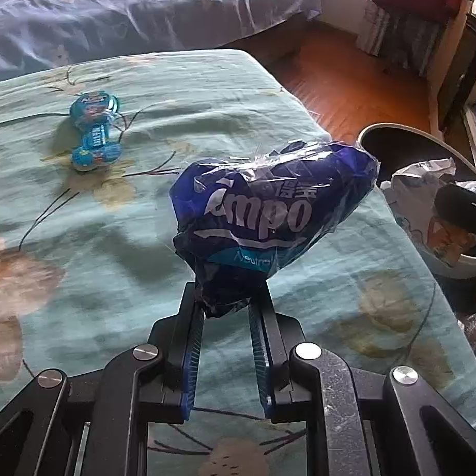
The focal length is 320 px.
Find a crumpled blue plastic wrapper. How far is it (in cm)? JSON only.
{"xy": [268, 219], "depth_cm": 10.3}
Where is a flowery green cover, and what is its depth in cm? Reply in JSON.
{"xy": [25, 250], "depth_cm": 15.9}
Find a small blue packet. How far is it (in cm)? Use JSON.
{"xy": [92, 134], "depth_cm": 22.0}
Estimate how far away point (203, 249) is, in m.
0.09
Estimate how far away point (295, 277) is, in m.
0.17
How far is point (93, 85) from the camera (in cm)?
28.6
